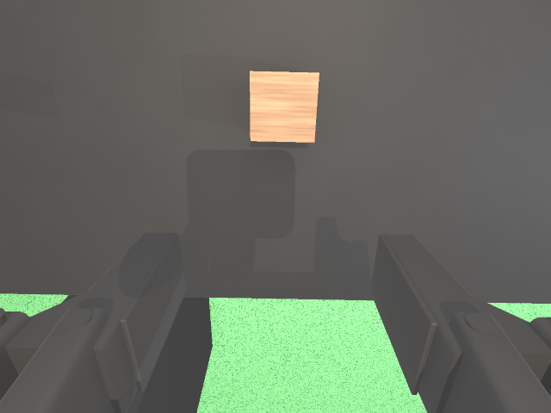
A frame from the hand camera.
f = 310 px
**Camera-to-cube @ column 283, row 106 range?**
It's roughly 16.9 centimeters from the lens.

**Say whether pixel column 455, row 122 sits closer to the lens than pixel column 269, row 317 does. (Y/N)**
Y

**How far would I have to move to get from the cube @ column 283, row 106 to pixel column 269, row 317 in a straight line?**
Around 143.3 centimeters.

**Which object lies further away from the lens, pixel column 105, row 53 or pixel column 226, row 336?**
Pixel column 226, row 336 sits farther back.

